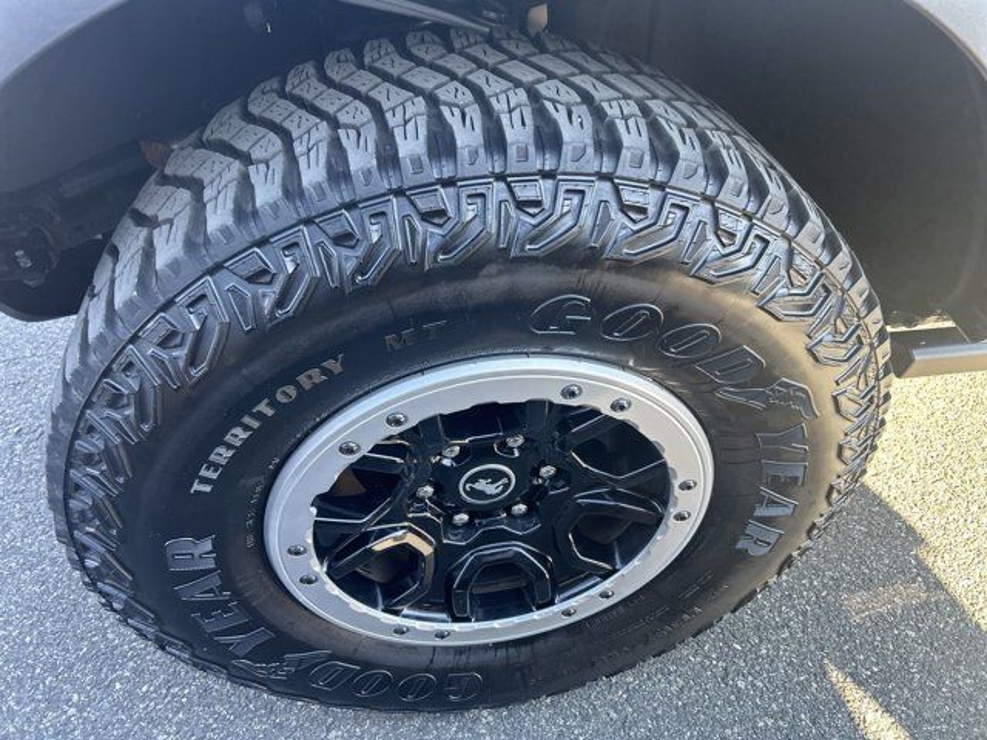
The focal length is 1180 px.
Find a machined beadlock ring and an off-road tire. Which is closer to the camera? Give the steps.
Machined beadlock ring: at (489, 500), depth ≈ 130.3 cm
Off-road tire: at (443, 276), depth ≈ 110.5 cm
Depths: 110.5 < 130.3
Closer to the camera: off-road tire
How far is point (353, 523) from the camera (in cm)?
126.4
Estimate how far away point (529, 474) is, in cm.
128.8
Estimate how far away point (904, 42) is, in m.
1.248
